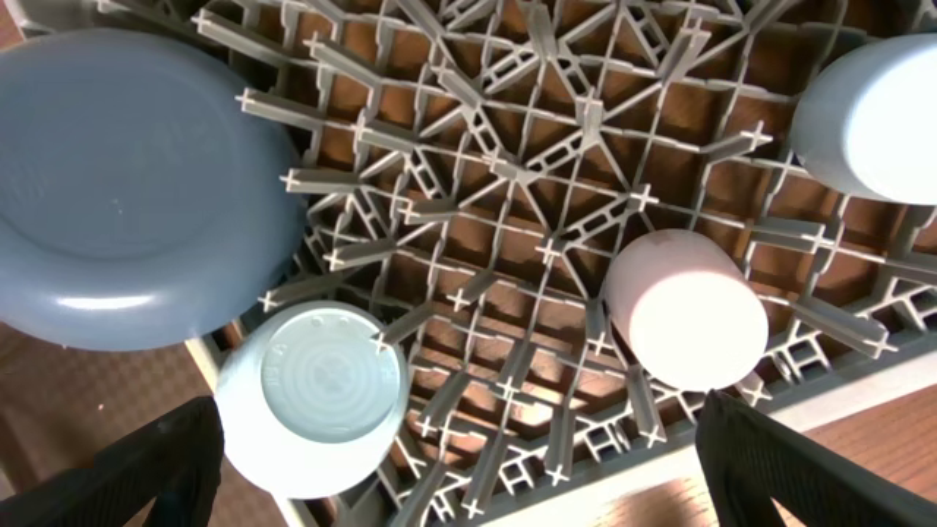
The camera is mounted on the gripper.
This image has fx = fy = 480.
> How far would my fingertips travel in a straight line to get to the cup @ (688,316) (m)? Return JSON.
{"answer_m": 0.150}
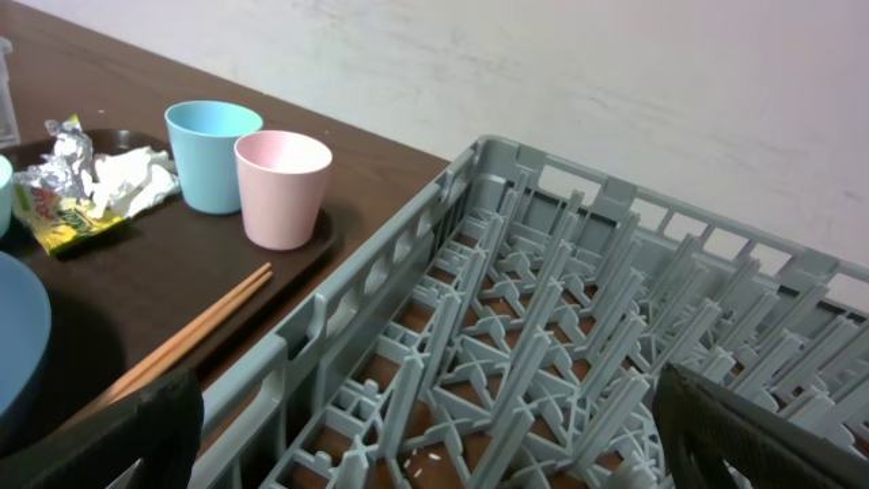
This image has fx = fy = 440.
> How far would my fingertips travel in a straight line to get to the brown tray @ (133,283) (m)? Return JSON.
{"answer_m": 0.307}
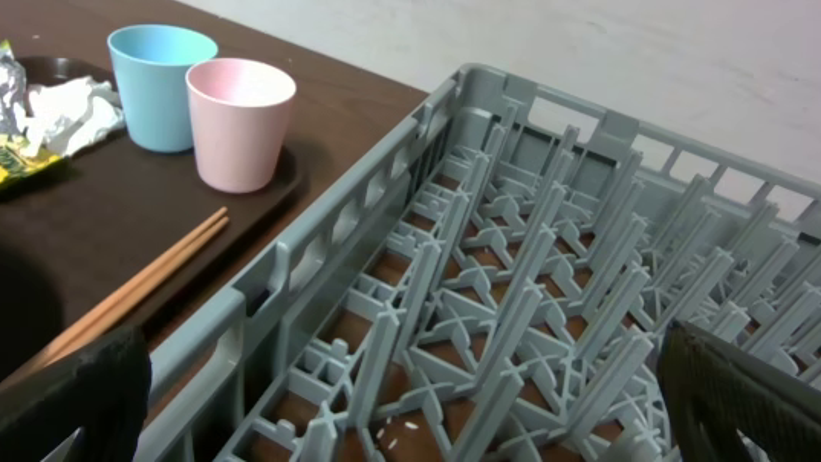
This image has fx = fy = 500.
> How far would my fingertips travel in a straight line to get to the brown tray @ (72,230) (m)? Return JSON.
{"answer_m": 0.307}
